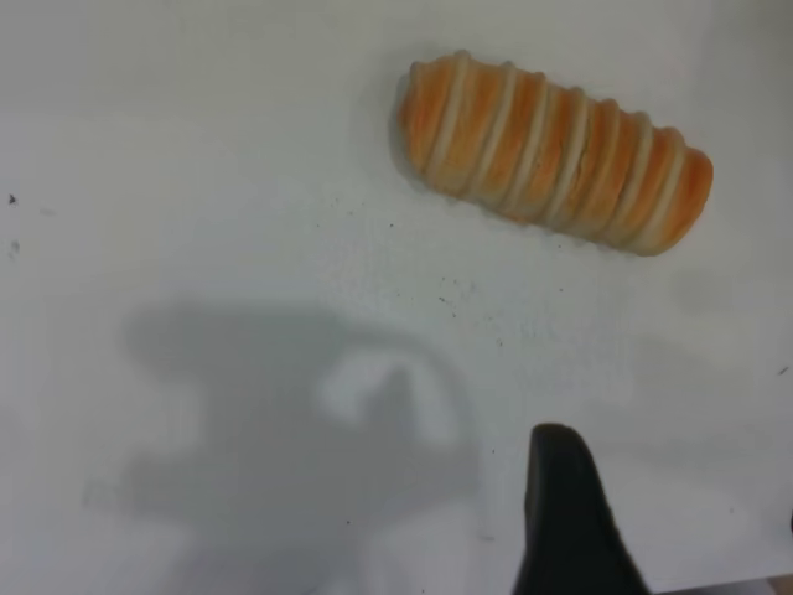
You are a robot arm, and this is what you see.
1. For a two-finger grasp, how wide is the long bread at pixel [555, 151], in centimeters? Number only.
5.9
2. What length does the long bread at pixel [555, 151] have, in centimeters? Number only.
13.4
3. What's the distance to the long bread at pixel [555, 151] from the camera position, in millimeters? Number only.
300
